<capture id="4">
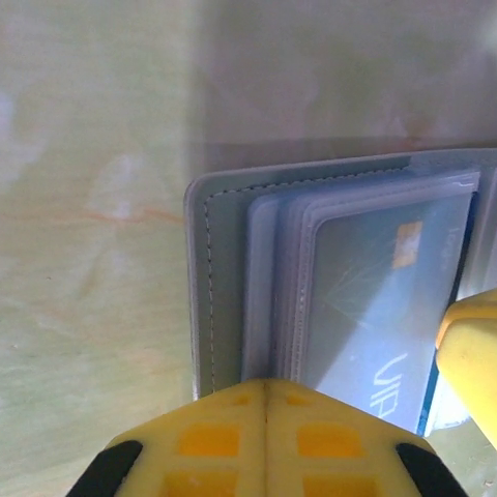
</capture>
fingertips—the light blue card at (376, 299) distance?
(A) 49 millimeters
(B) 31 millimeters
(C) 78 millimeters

B

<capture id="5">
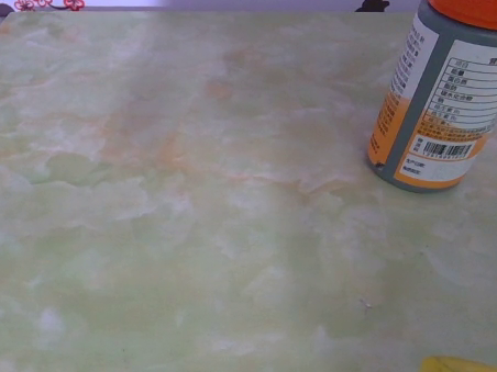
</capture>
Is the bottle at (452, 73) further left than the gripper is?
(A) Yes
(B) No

B

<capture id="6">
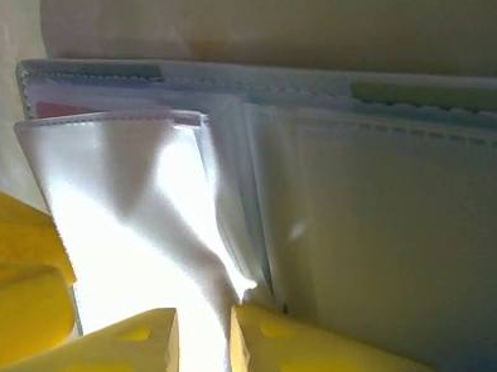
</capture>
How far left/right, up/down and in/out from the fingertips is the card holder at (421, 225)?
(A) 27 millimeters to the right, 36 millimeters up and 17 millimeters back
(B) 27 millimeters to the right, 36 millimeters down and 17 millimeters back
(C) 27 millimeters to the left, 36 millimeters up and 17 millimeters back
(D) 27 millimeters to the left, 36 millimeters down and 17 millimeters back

A

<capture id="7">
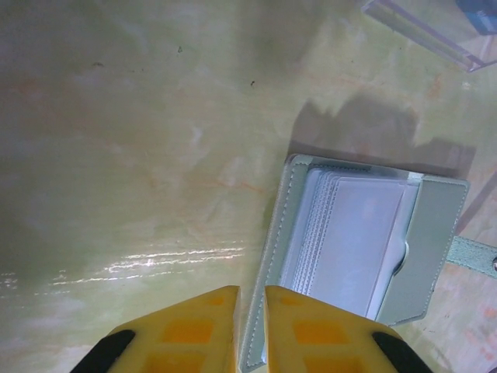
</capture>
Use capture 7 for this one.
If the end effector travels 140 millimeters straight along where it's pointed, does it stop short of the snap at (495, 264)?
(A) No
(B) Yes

A

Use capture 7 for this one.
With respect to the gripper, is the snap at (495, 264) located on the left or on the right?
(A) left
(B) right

B

